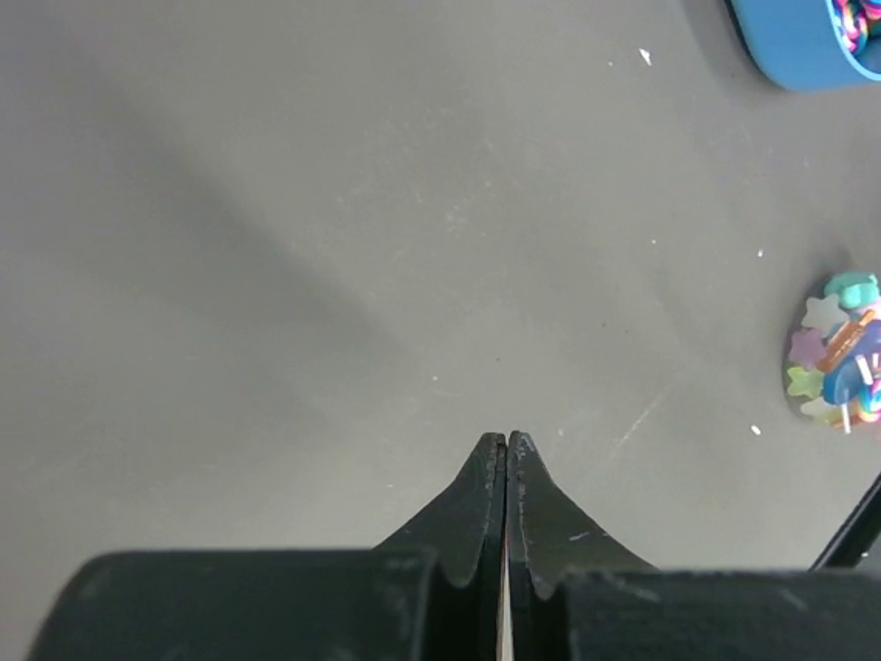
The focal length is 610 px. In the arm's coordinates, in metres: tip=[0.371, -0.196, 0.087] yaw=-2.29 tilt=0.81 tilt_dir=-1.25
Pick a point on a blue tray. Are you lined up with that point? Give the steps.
Blue tray: at (792, 34)
Where the gripper would land if it went straight down: (411, 390)
Gap right in the image ~ 0.143 m
Gap up in the image ~ 0.127 m
Image right, in the arm's axes = (cos(yaw), sin(yaw)) = (cos(-2.29), sin(-2.29)) = (-0.659, -0.752)
Image up, in the arm's axes = (-sin(yaw), cos(yaw)) = (0.752, -0.659)
Move = gap right * image right + gap up * image up = 0.143 * (-0.659, -0.752) + 0.127 * (0.752, -0.659) = (0.001, -0.191) m
New position = tip + move = (0.371, -0.196) + (0.001, -0.191) = (0.372, -0.387) m
Length of the move = sqrt(0.001**2 + (-0.191)**2) = 0.191 m
Lined up (within 0.02 m)? 0.191 >= 0.02, so no
